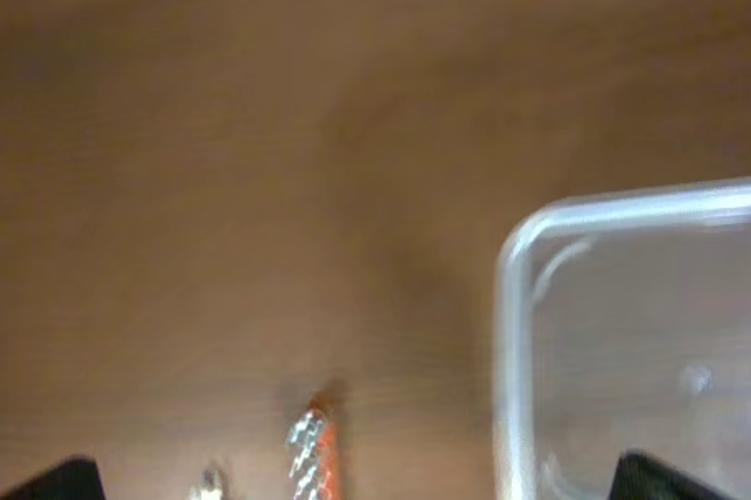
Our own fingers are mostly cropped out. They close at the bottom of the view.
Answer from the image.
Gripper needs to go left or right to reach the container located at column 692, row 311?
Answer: right
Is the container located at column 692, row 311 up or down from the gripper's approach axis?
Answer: down
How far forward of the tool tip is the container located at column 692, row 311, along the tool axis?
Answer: around 16.7 cm
